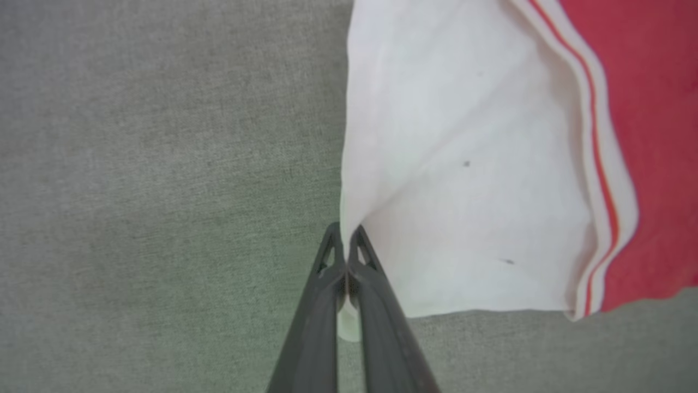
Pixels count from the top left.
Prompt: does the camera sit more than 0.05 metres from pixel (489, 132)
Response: Yes

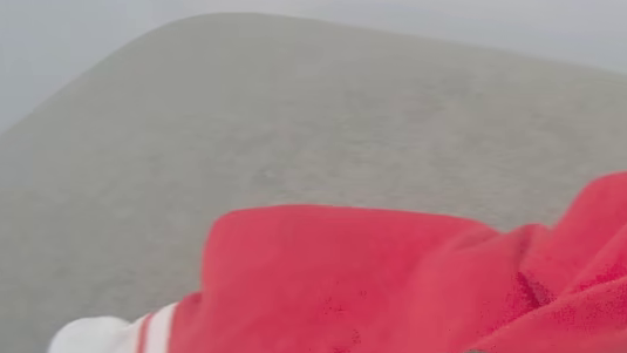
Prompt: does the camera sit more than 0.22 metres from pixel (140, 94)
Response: Yes

